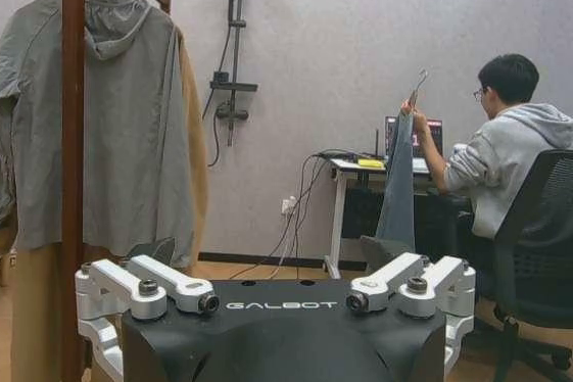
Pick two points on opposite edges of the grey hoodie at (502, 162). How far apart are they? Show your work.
True size ≈ 42.9 cm
Opposite edges: (472, 197), (552, 106)
Size in pixels = √((552 − 472)² + (197 − 106)²) = 121 px
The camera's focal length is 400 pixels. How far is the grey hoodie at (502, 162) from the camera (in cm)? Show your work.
Depth = focal length × true size / size in pixels = 400 × 42.9 / 121 = 141.8 cm
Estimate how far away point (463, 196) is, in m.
1.549
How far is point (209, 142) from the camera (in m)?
2.474
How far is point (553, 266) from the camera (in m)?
1.374
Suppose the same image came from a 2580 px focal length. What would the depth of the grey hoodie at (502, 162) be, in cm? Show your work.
Depth = focal length × true size / size in pixels = 2580 × 42.9 / 121 = 914.7 cm
